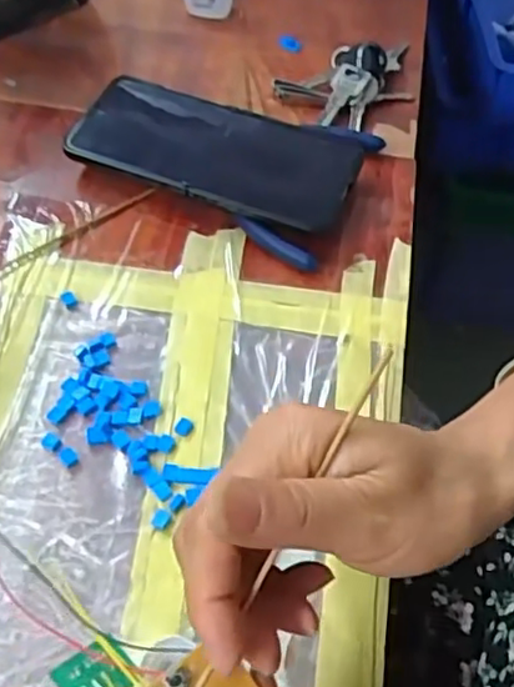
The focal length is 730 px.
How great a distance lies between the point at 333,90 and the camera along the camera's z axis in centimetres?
50.2

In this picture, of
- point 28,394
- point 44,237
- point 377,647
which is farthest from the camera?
point 44,237

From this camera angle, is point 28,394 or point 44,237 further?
point 44,237

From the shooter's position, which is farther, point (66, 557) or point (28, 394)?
point (28, 394)

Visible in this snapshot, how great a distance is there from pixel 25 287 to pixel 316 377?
0.175 m

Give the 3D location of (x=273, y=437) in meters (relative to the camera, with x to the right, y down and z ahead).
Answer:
(0.006, 0.029, 0.234)

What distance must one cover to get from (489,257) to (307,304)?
2.804 ft

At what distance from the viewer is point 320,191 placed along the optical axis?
0.436m

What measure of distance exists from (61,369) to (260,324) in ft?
0.355

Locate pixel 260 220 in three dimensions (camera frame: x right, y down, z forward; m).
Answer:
(0.002, -0.073, 0.431)

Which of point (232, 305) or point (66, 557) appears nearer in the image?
point (66, 557)

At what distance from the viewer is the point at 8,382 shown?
1.288ft

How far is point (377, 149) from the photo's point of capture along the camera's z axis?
0.476 metres

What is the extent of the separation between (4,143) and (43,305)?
150 millimetres

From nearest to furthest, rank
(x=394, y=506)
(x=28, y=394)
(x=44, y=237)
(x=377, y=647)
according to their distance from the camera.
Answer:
1. (x=394, y=506)
2. (x=377, y=647)
3. (x=28, y=394)
4. (x=44, y=237)

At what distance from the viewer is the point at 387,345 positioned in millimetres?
399

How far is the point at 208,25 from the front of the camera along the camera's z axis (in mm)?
572

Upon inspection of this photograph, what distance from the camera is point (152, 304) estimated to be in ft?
1.367

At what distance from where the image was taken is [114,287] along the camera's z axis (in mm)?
423

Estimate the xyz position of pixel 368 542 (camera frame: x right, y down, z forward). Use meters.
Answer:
(0.034, 0.060, 0.224)

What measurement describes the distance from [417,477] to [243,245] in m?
0.241

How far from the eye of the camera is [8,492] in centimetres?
35.9

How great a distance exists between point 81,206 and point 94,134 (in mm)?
49
